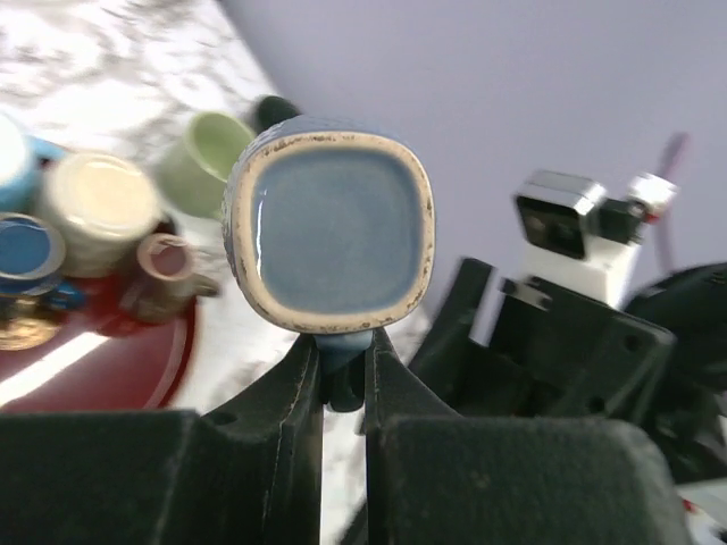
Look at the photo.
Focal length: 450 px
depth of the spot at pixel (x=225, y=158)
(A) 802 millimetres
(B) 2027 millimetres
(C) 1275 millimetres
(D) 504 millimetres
(D)
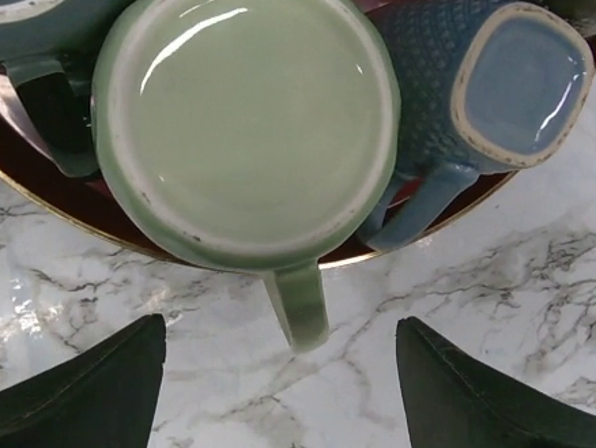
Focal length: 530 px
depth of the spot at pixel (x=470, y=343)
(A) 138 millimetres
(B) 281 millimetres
(B)
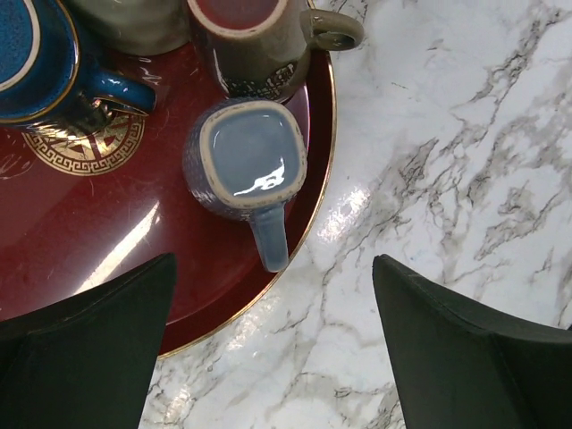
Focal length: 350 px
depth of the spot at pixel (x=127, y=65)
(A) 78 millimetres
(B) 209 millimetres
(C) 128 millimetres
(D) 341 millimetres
(B)
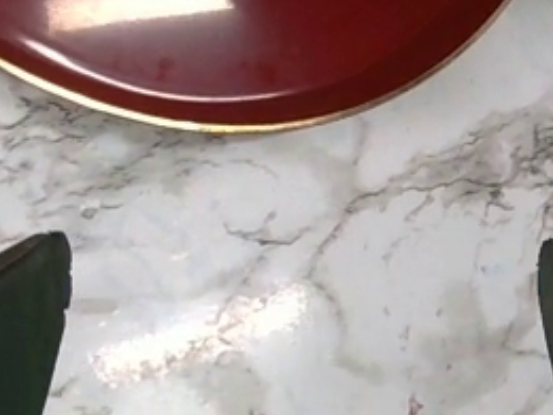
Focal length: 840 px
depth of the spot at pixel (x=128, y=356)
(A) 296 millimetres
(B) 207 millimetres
(A)
